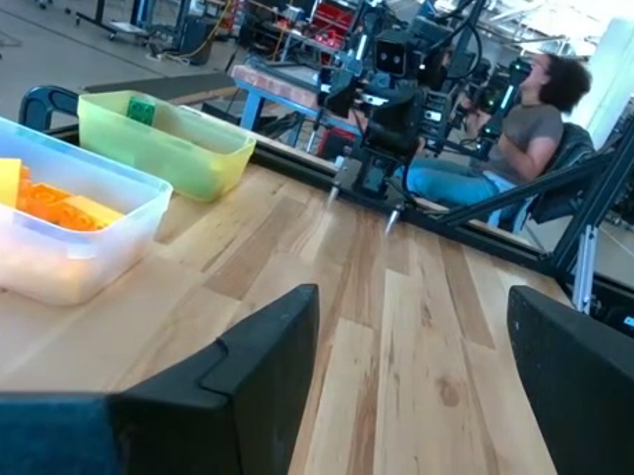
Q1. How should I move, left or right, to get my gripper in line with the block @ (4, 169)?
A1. left

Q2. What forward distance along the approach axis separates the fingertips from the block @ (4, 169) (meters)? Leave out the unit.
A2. 0.243

